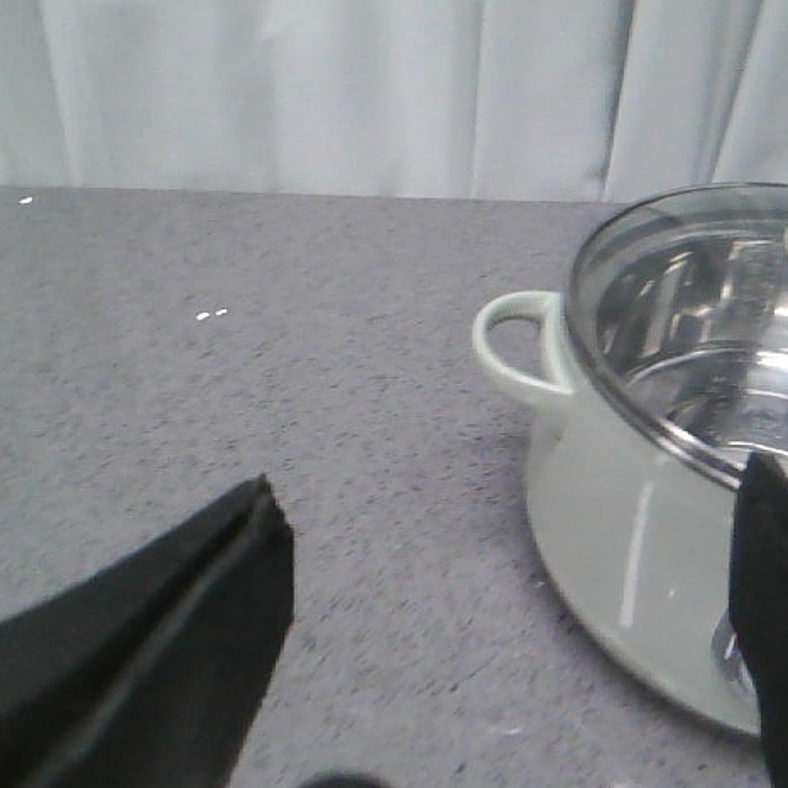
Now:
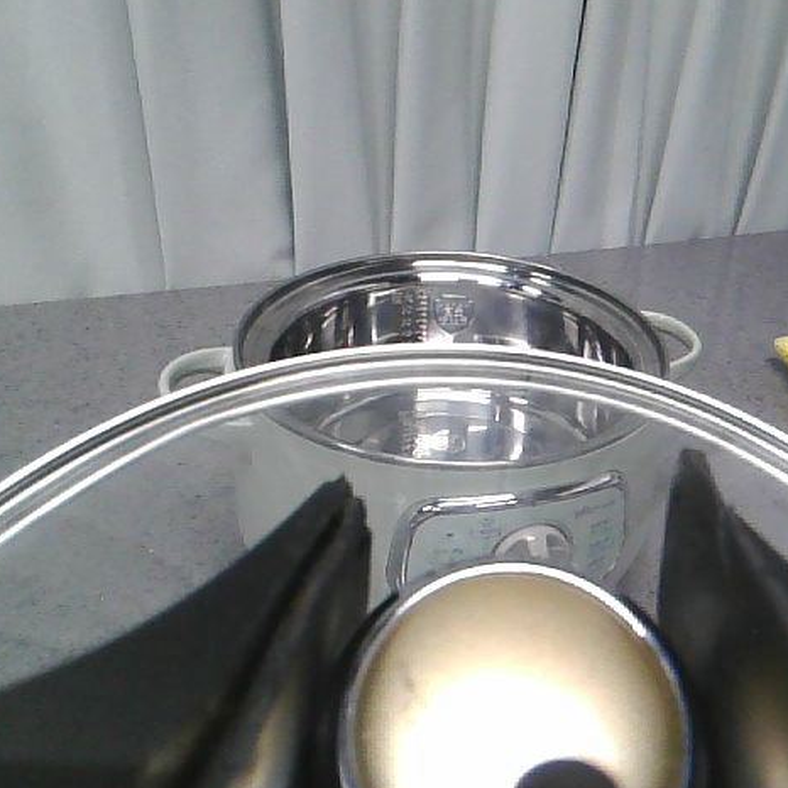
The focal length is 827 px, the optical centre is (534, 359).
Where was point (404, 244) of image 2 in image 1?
[730, 177]
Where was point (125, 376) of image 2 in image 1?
[422, 290]
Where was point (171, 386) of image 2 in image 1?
[486, 331]
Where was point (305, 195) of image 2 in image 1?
[631, 108]
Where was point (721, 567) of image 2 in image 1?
on the gripper
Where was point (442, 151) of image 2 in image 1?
out of view
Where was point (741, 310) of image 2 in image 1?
out of view
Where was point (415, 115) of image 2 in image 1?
[778, 21]
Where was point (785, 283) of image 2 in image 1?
out of view
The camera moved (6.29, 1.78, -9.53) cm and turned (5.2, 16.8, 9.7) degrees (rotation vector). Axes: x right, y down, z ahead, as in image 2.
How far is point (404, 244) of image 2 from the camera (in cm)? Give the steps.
Match in image 1: (730, 177)
Lens distortion: small
With the camera's turn undone = (730, 177) rotated by (-5.2, -16.8, -9.7) degrees = (458, 248)
Parallax in x = 458 - 404 = 54 px
Pixels from centre = 458 - 534 = -76 px
Depth = (focal length * move right - pixels from centre * move ahead) / parallax = (827 * 6.29 - (-76) * (-9.53)) / 54 = (5201.83 - 724.28) / 54 = 4477.55 / 54 = 82.9 cm
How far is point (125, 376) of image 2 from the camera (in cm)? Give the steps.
Match in image 1: (422, 290)
Lens distortion: small
With the camera's turn undone = (422, 290) rotated by (-5.2, -16.8, -9.7) degrees = (154, 406)
Parallax in y = 406 - 376 = 30 px
Pixels from centre = 406 - 359 = 47 px
Depth = (focal length * move down - pixels from centre * move ahead) / parallax = (827 * 1.78 - 47 * (-9.53)) / 30 = (1472.06 - (-447.91)) / 30 = 1919.97 / 30 = 64.0 cm
